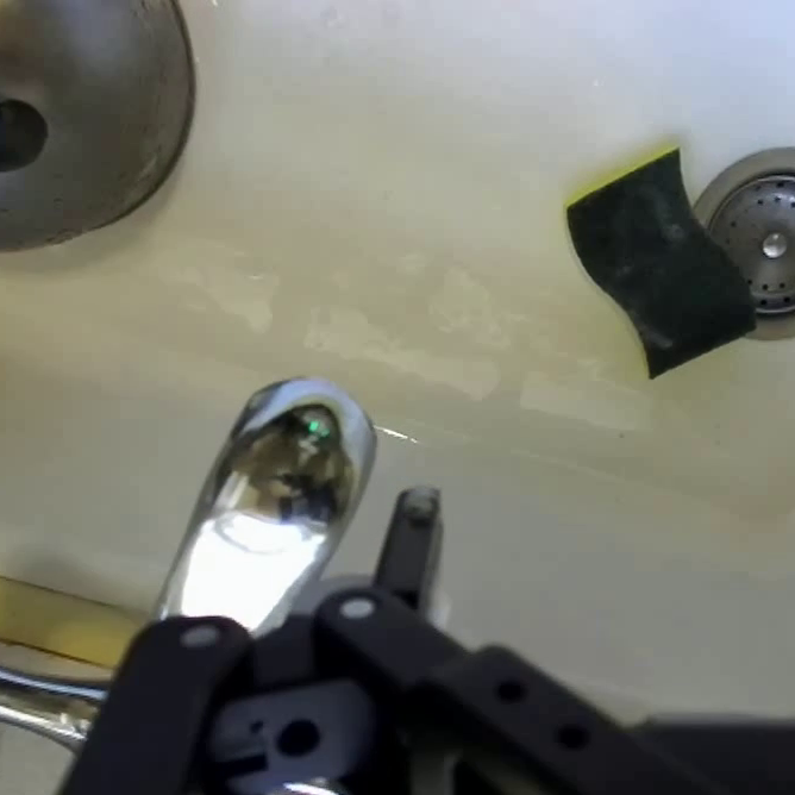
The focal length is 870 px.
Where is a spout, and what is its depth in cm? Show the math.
Pixel: (282, 488)
Edges: (206, 483), (340, 543)
Size in the image = sqrt((340 - 206)**2 + (543 - 483)**2) = 147 px
Physical size ~ 2.8 cm
Depth = focal length * physical size / size in the image = 870 * 2.8 / 147 = 16.6 cm
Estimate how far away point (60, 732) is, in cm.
26.4
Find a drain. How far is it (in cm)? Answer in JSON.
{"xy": [790, 238], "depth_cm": 51.6}
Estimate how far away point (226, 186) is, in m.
0.505
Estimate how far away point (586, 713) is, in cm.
8.8
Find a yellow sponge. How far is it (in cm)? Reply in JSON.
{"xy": [663, 269], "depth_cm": 51.9}
